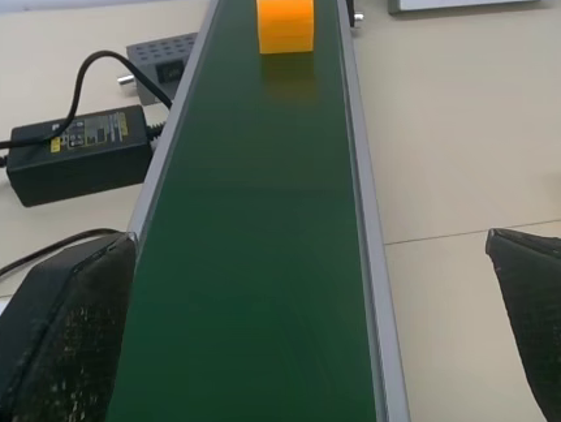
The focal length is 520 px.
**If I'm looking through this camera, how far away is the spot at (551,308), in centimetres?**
About 8.1 centimetres from the camera.

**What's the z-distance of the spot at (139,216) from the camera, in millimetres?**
The spot at (139,216) sits about 213 millimetres away.

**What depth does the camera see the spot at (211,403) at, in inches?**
Around 5.9 inches.

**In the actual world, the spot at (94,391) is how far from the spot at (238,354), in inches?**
Somewhere around 3.5 inches.

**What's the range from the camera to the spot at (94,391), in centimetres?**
It's 7.5 centimetres away.

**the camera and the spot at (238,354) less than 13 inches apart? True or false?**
True.

